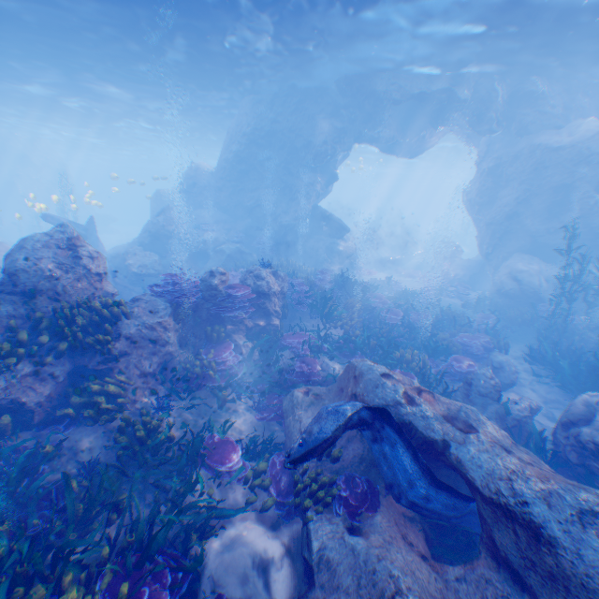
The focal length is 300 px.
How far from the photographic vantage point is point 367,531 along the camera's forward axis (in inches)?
198

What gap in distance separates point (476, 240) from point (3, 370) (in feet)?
80.1

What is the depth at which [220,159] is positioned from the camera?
23.2 m

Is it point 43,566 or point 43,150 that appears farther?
point 43,150

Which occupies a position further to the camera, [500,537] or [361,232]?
[361,232]

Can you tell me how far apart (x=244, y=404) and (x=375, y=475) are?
4.04 m

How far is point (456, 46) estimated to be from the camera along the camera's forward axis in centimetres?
1361

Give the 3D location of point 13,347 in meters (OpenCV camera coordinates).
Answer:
(-6.10, 1.03, 6.39)

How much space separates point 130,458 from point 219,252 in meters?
14.8

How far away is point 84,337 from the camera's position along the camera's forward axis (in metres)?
7.32

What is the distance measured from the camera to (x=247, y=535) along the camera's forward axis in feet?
17.1

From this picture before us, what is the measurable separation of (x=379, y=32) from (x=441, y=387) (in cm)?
1466

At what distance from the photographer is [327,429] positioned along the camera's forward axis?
4.78 meters

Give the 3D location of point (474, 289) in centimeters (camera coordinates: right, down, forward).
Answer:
(1320, -74, 2253)

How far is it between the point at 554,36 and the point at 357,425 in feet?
58.6

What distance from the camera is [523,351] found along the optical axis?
13047mm

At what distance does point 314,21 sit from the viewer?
1227cm

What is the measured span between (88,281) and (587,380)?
15.7 meters

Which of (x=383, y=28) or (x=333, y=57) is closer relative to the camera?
(x=383, y=28)

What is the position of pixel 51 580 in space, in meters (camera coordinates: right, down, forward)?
(-3.29, 3.74, 3.98)

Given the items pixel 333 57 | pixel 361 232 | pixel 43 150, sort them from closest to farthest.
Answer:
pixel 333 57
pixel 361 232
pixel 43 150

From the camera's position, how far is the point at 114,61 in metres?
16.6

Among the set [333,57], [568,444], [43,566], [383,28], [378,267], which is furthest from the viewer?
[378,267]
